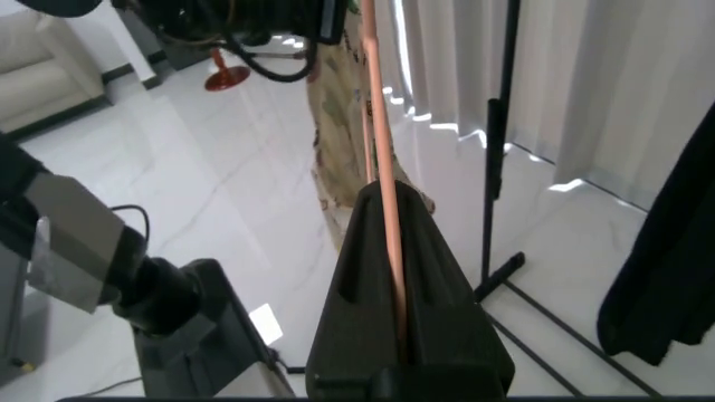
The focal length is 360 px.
Operator: Is the camera more than 1 m away from point x=461, y=22? Reply YES or NO.
Robot: YES
Operator: Quick one: depth of point x=148, y=92? No need to be exact.
Robot: 3.2 m
Operator: What depth would a depth sensor at the camera report for point x=226, y=106? No need to be exact.
Robot: 2.6 m
Operator: Find the distance between point x=408, y=60 and the camera. No need to be exact.
Robot: 1.8 m
Operator: How much distance separates the camera from point x=639, y=159? No need to be exact.
Robot: 1.2 m
Operator: Measure the straight-line distance from point x=103, y=169 to point x=148, y=92. No need to be exact.
Robot: 1.1 m
Operator: Depth reading at point x=103, y=169? No need to be exact.
Robot: 2.4 m
